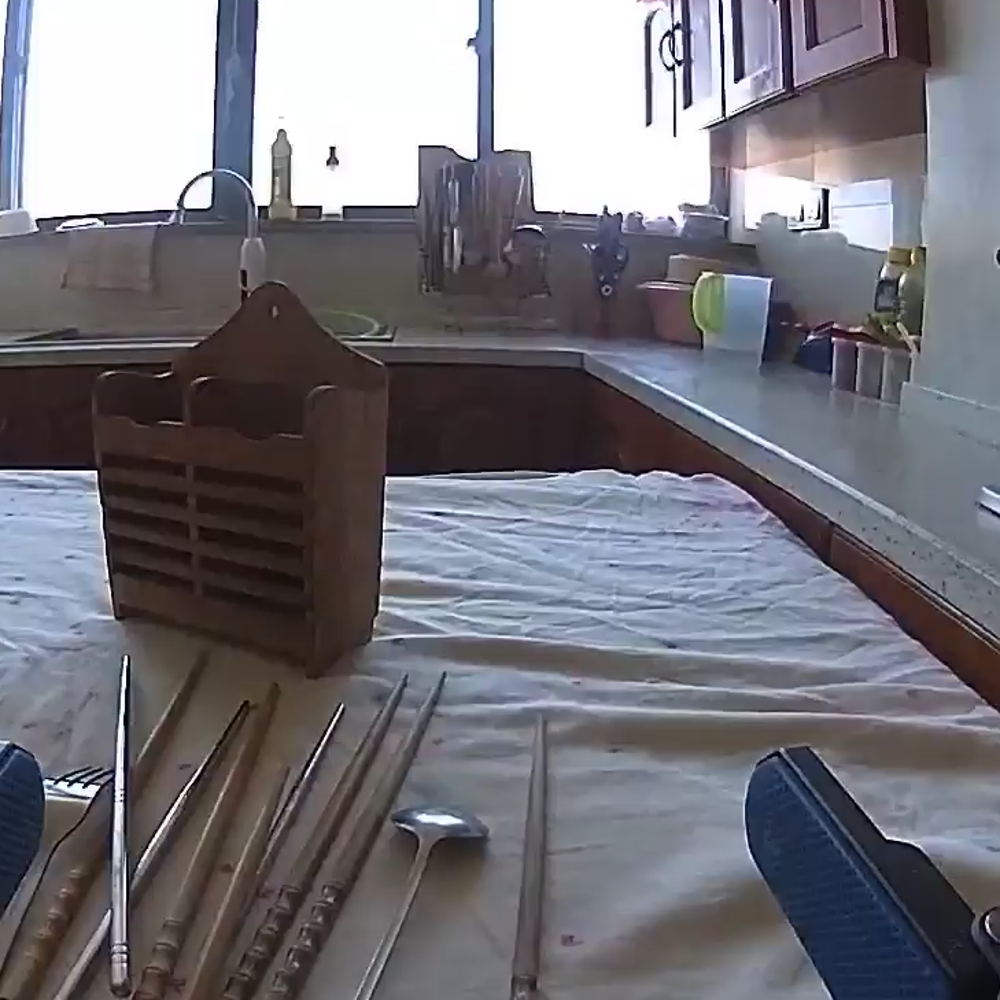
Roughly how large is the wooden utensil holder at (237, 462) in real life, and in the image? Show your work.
Physical size ≈ 18.5 cm
Edges: (240, 307), (240, 644)
Size in the image = 644 − 307 = 337 px
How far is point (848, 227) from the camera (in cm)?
144.1
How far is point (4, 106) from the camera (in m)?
2.037
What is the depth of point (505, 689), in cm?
39.1
